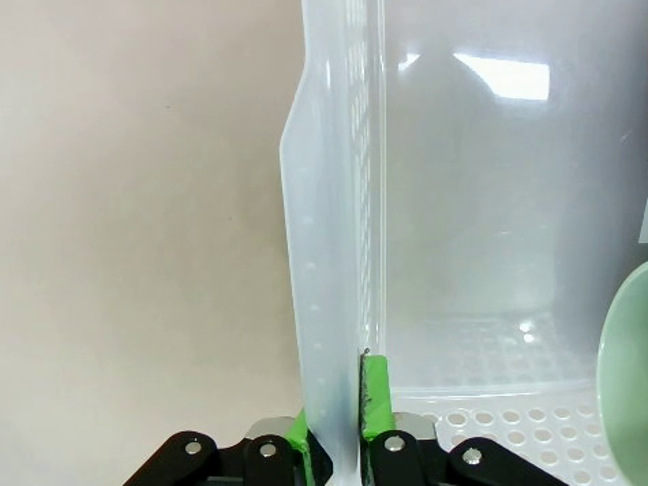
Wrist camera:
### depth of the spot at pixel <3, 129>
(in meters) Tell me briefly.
Measured from the camera, the spot at pixel <3, 129> is 0.209 m away.

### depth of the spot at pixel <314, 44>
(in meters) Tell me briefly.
Measured from the camera, the spot at pixel <314, 44> is 0.088 m away.

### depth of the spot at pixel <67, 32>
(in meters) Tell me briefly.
Measured from the camera, the spot at pixel <67, 32> is 0.183 m away.

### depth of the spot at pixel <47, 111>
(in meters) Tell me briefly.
Measured from the camera, the spot at pixel <47, 111> is 0.201 m away.

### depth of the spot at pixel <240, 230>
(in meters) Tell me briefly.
Measured from the camera, the spot at pixel <240, 230> is 0.209 m away.

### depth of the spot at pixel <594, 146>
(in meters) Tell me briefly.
Measured from the camera, the spot at pixel <594, 146> is 0.168 m away.

